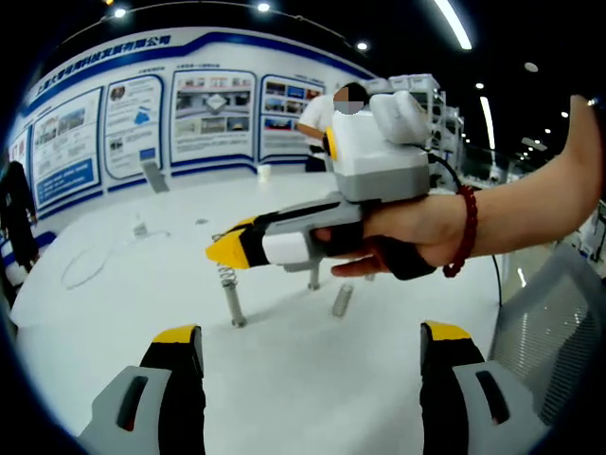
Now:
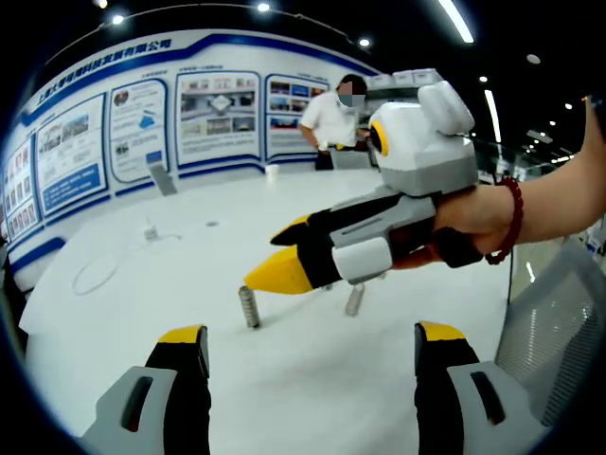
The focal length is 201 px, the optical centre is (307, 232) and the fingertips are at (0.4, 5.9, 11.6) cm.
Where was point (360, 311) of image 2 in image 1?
[346, 312]
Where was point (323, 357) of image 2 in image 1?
[309, 357]
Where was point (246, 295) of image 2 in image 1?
[230, 292]
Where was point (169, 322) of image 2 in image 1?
[160, 321]
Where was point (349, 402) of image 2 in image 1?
[341, 400]
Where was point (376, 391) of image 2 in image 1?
[367, 389]
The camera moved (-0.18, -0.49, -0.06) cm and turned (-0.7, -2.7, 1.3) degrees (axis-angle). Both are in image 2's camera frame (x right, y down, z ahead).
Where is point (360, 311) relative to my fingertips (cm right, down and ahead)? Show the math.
In image 1: (346, 312)
Lens distortion: small
With the camera's turn undone = (346, 312) rotated by (0.7, 2.7, -1.3) degrees = (358, 309)
Shift in x = 358 - 360 = -2 px, too small to triangulate
Depth by eye ~ 22.9 cm
Right of the camera ~ 6.5 cm
Down from the camera ~ 9.7 cm
Offset = (right, down, depth) - fingertips = (6.5, 9.7, 22.9) - (0.4, 5.9, 11.6) = (6.1, 3.8, 11.3) cm
Would the fingertips close on that exact spot? no
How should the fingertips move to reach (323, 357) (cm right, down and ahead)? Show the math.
In image 1: (309, 357)
Lens distortion: too large to triangulate
Depth by eye ~ 17.2 cm
Right of the camera ~ 1.5 cm
Down from the camera ~ 12.5 cm
Offset = (right, down, depth) - fingertips = (1.5, 12.5, 17.2) - (0.4, 5.9, 11.6) = (1.1, 6.6, 5.6) cm
Would the fingertips close on that exact spot? no
